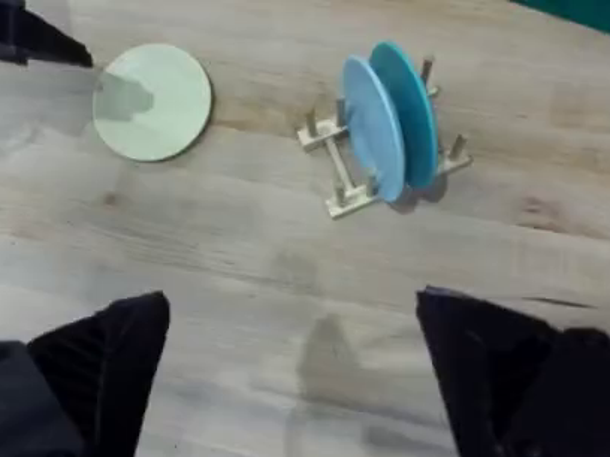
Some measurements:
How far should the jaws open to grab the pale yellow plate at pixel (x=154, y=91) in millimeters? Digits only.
116

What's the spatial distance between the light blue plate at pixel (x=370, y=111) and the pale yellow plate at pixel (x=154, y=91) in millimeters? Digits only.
223

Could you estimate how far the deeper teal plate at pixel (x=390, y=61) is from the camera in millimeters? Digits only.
392

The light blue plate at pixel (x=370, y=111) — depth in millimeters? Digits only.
405

